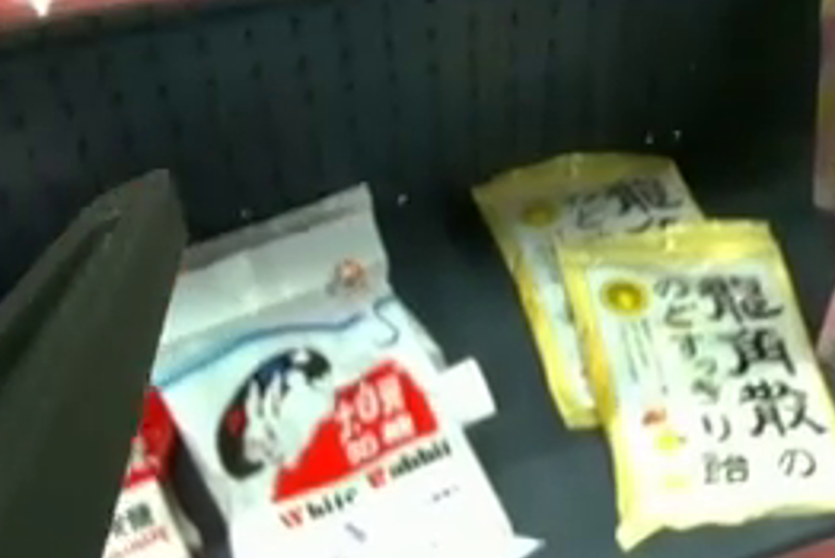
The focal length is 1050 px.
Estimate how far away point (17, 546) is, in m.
0.084
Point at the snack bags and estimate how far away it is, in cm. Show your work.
Location: (721, 374)
Opposite edges: (596, 403), (814, 355)
Apparent span = √((814 − 596)² + (403 − 355)²) = 223 px
Actual span ≈ 12.5 cm
Distance from the camera = focal length × actual span / apparent span = 1050 × 12.5 / 223 = 58.9 cm
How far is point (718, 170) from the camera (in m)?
0.681
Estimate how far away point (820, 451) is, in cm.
53.7
